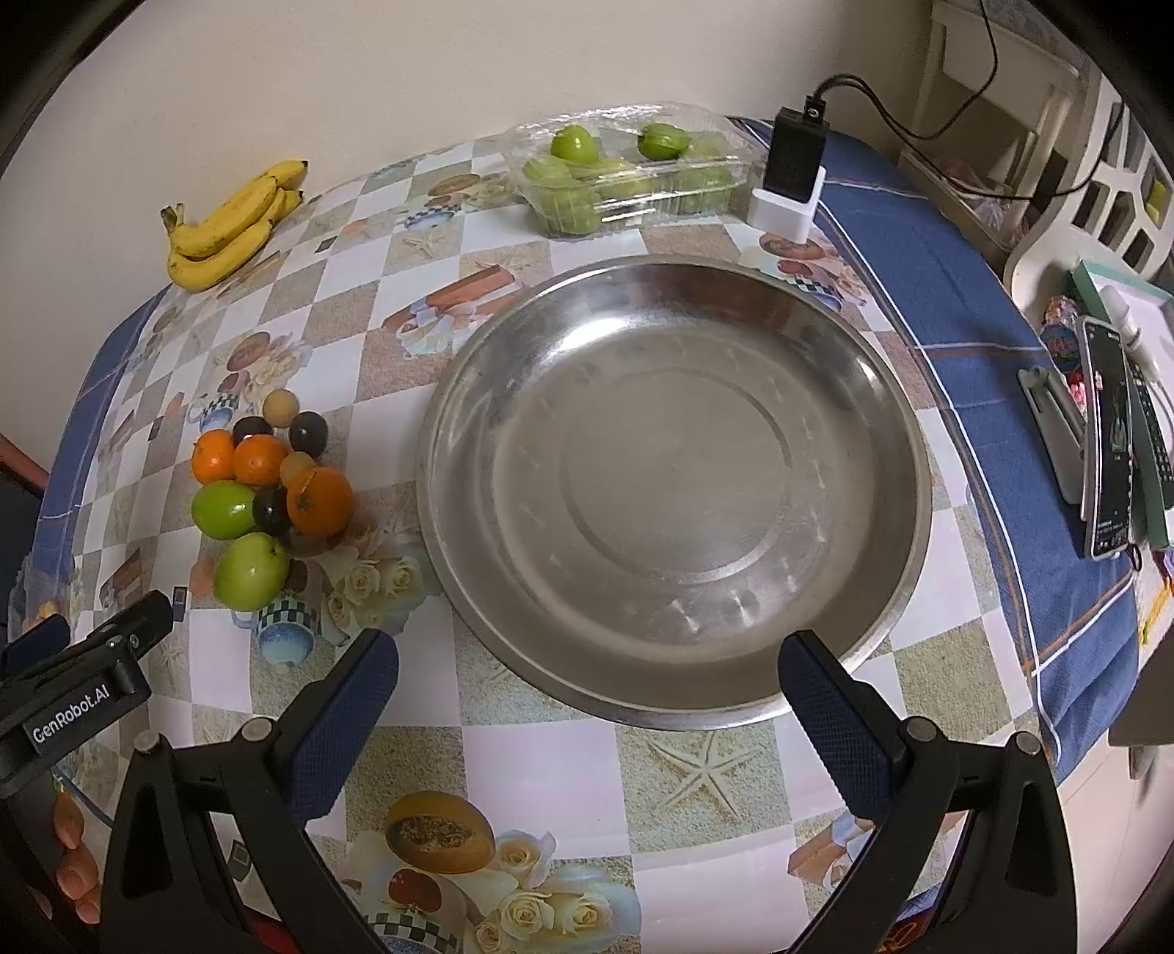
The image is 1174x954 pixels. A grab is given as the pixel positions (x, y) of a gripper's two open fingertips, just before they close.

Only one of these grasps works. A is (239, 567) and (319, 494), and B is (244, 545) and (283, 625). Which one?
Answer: B

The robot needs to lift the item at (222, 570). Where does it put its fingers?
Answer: [[226, 609], [302, 544]]

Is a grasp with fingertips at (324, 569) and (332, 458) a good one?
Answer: Yes

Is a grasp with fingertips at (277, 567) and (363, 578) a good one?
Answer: No

